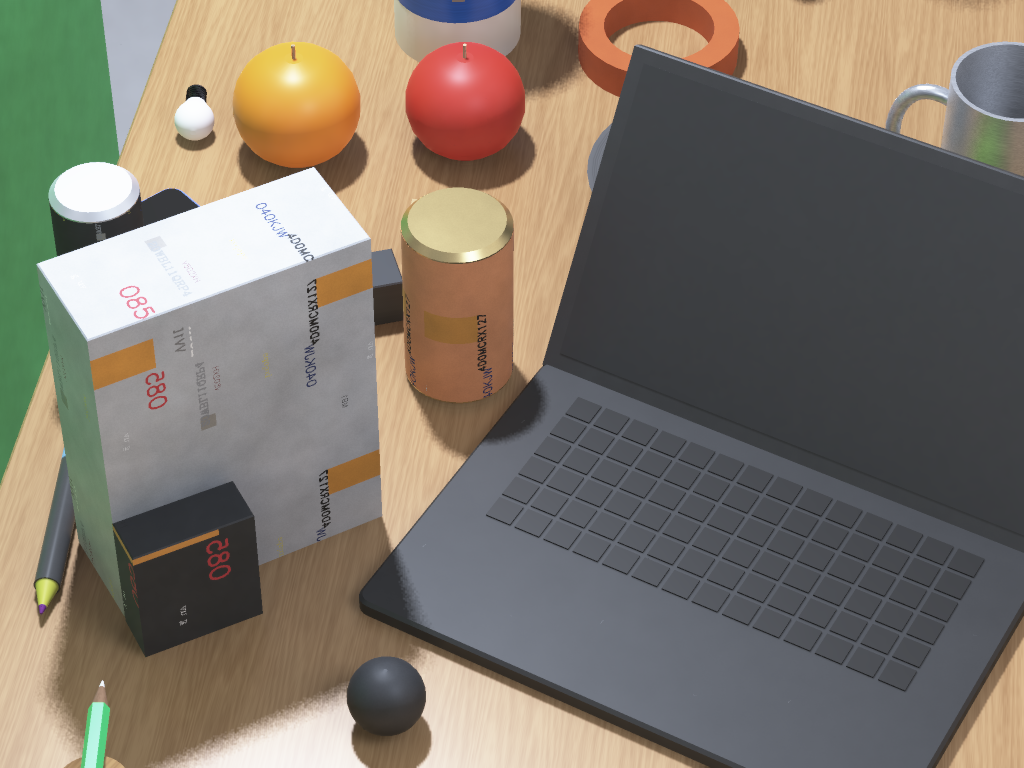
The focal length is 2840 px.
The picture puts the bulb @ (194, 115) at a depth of 1.9 m.
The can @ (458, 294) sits 1.6 m from the camera.
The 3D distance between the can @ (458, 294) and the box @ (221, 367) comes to 0.2 m.
